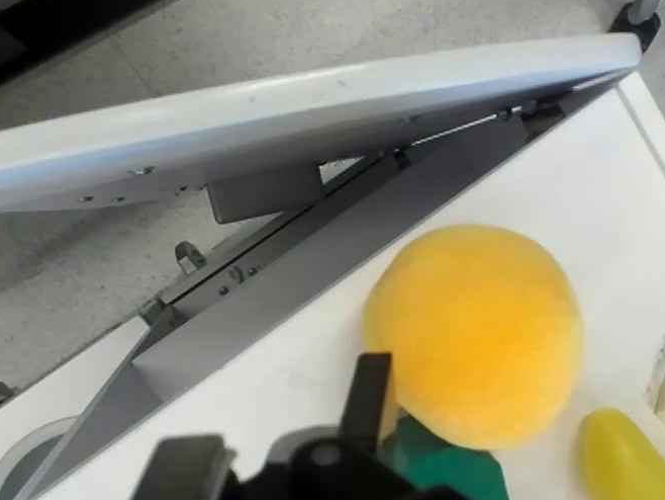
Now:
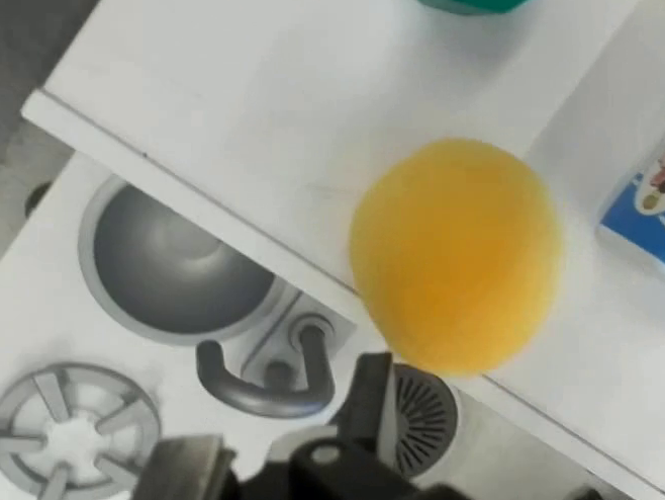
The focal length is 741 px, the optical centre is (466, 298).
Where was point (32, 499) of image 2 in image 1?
out of view
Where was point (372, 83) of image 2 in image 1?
out of view
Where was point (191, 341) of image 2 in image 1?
out of view
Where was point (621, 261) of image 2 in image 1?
out of view
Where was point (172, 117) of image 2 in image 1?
out of view
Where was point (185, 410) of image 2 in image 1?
out of view
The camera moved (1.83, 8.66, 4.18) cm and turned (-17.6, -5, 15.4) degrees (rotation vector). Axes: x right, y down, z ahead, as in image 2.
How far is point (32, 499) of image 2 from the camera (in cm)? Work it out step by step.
Match in image 1: out of view, so can't triangulate
Depth ≈ 64.5 cm
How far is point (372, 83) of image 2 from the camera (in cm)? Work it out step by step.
Match in image 1: out of view, so can't triangulate
Depth ≈ 22.8 cm
